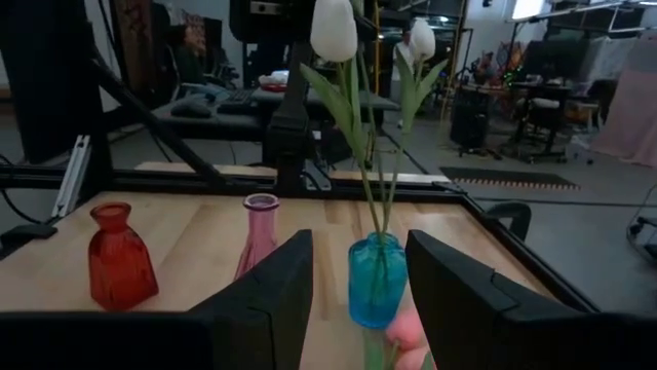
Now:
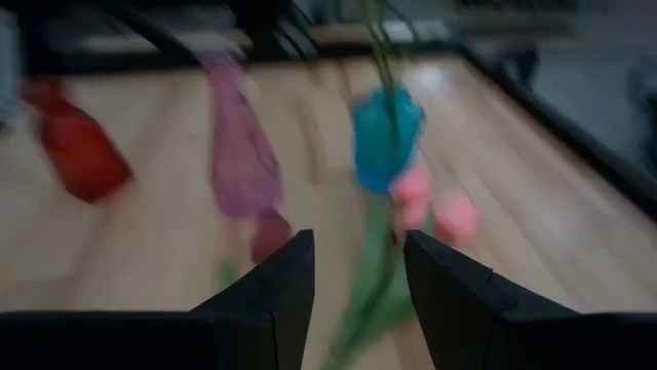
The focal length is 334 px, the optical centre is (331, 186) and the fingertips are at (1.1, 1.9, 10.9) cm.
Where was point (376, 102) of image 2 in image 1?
[370, 245]
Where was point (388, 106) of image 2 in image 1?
[380, 251]
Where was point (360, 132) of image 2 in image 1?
[354, 270]
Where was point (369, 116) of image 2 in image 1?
[362, 257]
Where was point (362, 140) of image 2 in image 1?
[355, 278]
